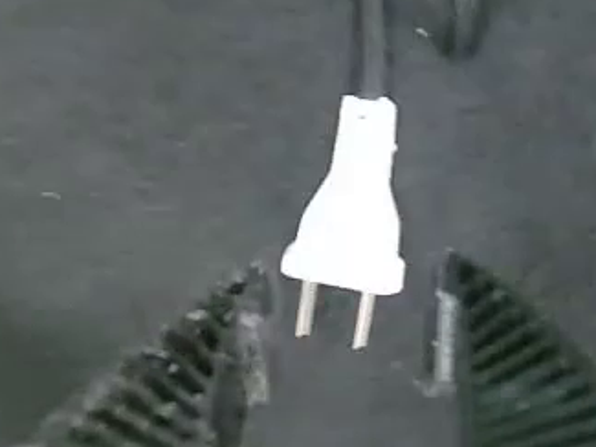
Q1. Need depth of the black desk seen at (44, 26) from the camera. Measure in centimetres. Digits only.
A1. 15.7

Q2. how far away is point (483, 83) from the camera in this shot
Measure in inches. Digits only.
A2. 6.6

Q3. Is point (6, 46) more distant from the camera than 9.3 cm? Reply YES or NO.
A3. YES.

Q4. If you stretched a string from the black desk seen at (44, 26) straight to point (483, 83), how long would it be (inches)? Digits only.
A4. 3.4

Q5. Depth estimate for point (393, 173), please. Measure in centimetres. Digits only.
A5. 17.6

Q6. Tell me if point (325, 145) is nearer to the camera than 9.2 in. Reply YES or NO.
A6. YES.

